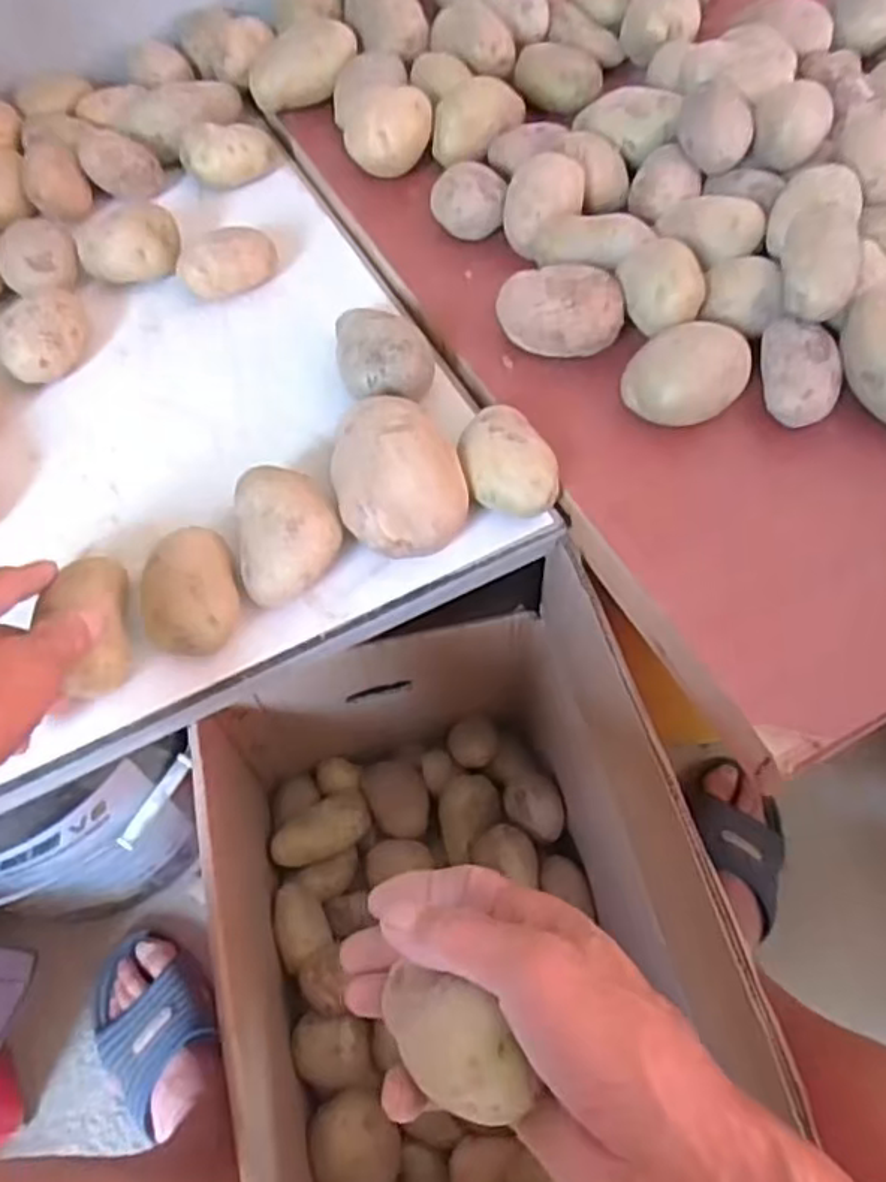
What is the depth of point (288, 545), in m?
0.46
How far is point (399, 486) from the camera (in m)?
0.46
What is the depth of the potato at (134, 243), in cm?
61.1
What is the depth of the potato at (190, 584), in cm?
46.9
